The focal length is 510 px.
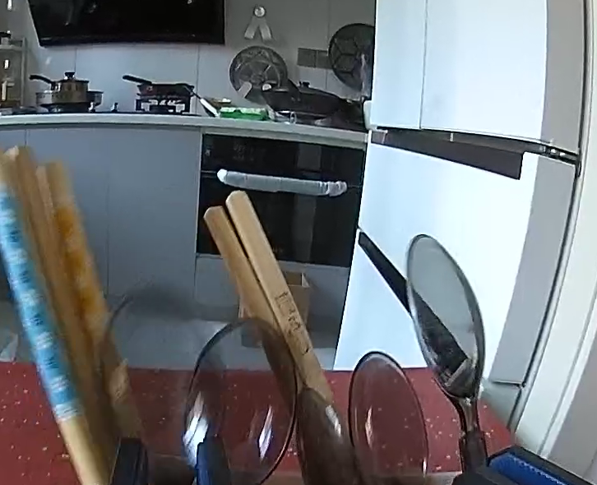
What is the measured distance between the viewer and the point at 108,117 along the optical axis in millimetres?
1731

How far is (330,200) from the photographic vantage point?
6.249 ft

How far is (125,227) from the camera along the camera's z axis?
1843mm

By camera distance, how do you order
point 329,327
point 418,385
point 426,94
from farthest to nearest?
point 329,327, point 426,94, point 418,385

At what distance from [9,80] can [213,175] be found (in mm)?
1182

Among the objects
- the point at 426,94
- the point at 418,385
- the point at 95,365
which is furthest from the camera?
the point at 426,94

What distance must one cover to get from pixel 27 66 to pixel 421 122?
2.00m

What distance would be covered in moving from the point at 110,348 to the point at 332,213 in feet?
5.91

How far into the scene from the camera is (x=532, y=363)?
569 millimetres

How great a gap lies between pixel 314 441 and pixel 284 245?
5.880 feet

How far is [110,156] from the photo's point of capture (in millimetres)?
1772

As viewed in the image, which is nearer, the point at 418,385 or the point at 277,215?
the point at 418,385

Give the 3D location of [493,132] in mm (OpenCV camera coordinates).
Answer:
(264, -150, 632)

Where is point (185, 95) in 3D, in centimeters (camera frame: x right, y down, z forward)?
(-43.4, -60.9, 198.8)

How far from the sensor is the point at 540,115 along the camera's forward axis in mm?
511

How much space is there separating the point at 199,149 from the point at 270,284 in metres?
1.72

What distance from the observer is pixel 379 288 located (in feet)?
3.70

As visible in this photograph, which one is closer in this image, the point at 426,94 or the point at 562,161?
the point at 562,161

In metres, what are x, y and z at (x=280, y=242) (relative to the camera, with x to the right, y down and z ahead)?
(-0.066, 0.002, 1.925)

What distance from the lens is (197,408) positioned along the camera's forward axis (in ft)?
0.42

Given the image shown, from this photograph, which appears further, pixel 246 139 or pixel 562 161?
pixel 246 139

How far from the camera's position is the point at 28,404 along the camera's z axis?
1.174 feet

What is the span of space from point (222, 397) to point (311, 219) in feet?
5.87
